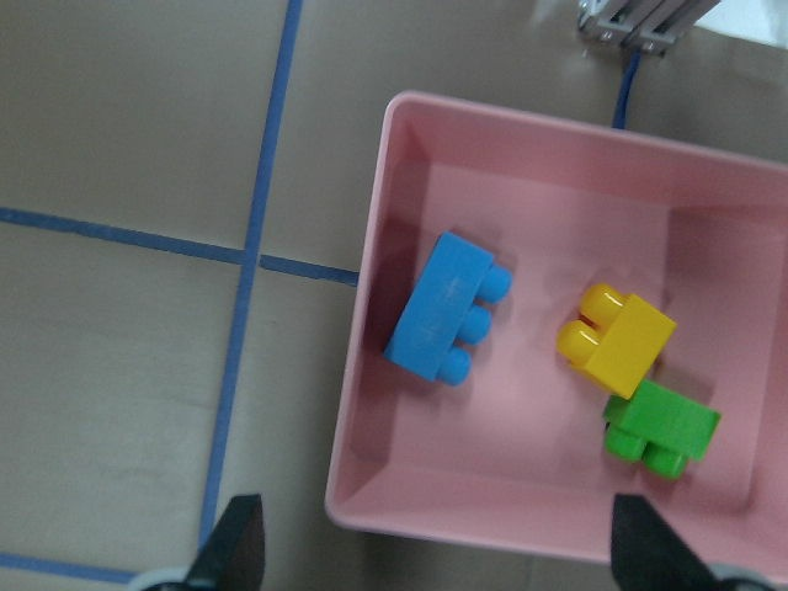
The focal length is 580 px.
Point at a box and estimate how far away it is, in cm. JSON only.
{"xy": [369, 356], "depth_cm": 41.7}
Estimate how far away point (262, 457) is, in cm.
41.7
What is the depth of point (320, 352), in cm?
41.7
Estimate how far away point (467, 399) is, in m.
0.42
